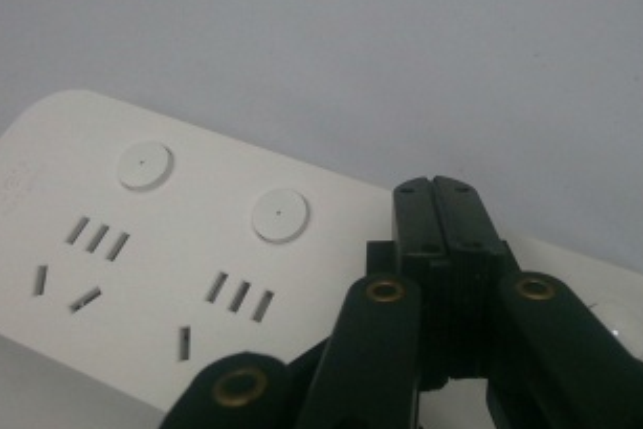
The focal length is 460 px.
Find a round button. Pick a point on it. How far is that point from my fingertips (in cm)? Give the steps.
Where the fingertips would meet: at (416, 214), depth ~ 11.2 cm
Round button: at (281, 214), depth ~ 11.5 cm
Ahead = object depth - fingertip depth = 11.5 - 11.2 = 0.3 cm
Right of the fingertips ~ -3.4 cm
Down from the fingertips ~ 0.0 cm
Distance = sqrt(ahead**2 + right**2 + down**2) = sqrt(0.3**2 + (-3.4)**2 + 0.0**2) = 3.4 cm
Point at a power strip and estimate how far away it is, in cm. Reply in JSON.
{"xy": [151, 247], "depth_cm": 11.4}
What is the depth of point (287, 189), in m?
0.119
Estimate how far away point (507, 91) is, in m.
0.169
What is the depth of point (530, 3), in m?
0.186
